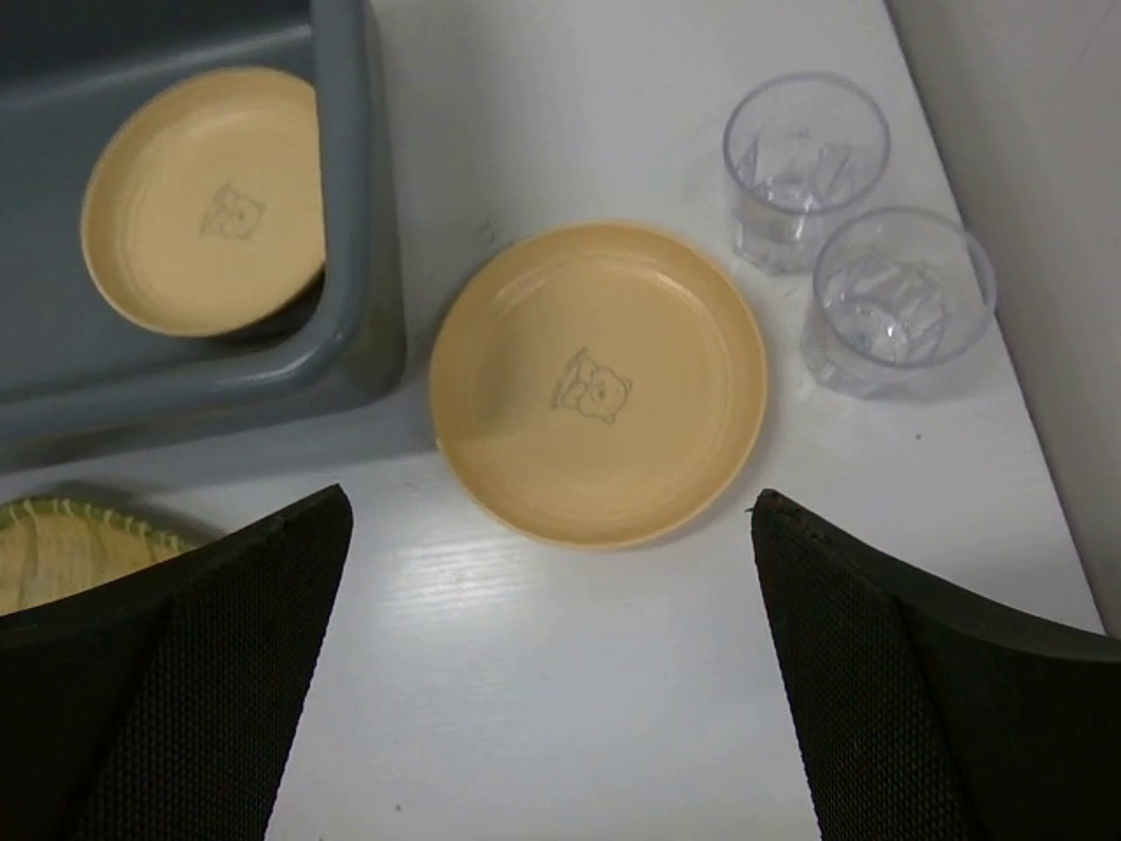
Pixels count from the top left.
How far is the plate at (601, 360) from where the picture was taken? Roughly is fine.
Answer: It's roughly 425 mm from the lens.
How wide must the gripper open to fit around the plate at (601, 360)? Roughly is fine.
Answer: About 197 mm across.
